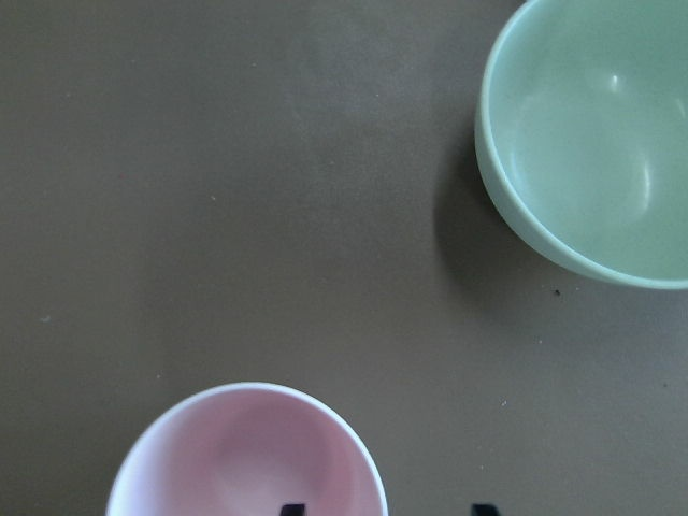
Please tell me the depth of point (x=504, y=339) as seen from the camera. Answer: Estimated at 23.4 centimeters.
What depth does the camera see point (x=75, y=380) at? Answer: Approximately 21.8 centimeters.
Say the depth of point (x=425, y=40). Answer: Its depth is about 25.8 centimeters.
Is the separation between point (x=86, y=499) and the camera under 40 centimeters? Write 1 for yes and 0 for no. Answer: 1
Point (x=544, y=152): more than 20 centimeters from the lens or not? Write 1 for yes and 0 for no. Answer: 1
